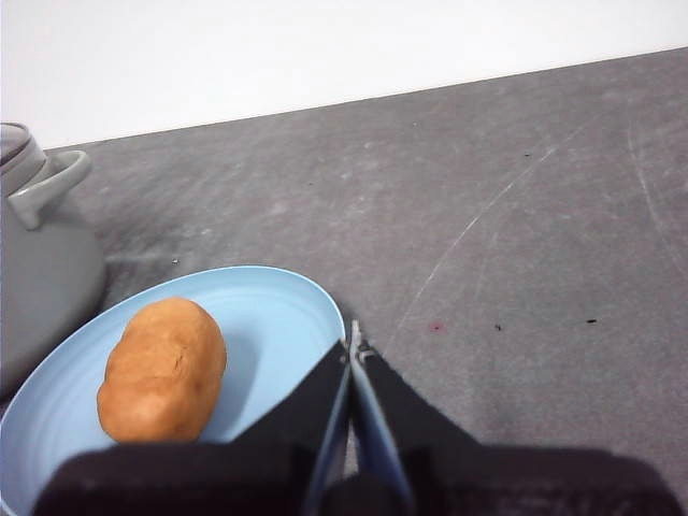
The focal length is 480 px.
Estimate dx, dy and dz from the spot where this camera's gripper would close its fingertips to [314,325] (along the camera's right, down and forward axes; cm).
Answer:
(-2.5, 2.0, 18.7)

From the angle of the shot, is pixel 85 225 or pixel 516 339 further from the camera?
pixel 85 225

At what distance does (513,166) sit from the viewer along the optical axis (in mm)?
474

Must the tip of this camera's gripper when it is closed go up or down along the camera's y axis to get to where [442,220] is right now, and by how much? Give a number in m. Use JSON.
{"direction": "up", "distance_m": 0.056}

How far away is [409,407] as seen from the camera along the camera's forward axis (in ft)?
0.30

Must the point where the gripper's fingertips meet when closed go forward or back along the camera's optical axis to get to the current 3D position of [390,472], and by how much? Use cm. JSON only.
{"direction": "back", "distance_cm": 5.4}

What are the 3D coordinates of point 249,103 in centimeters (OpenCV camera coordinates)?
(-16.6, -24.8, 78.7)

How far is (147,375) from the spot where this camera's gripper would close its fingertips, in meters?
0.15

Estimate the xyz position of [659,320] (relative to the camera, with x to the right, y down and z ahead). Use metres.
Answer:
(0.176, 0.037, 0.280)

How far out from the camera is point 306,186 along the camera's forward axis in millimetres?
529

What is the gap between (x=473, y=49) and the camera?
0.70 meters

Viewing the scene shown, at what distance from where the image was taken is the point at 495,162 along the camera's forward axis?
19.21 inches

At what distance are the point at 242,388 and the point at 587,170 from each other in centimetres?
35.1

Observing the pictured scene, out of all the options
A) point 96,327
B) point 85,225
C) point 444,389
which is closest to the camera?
point 444,389

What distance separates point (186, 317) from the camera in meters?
0.27

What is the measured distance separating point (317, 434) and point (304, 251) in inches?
13.49

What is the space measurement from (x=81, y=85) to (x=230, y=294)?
644 millimetres

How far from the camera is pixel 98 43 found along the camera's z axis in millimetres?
755

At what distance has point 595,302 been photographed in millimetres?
302

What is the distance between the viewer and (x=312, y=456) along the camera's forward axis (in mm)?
72

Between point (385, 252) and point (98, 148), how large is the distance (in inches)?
25.18

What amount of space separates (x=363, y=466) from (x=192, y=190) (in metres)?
0.53

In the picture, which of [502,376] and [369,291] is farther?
[369,291]

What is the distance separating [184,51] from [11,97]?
0.34m

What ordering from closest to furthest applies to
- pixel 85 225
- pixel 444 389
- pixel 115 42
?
1. pixel 444 389
2. pixel 85 225
3. pixel 115 42

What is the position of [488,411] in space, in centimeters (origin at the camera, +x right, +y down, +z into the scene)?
(7.1, 8.0, 25.2)

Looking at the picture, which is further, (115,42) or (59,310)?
(115,42)
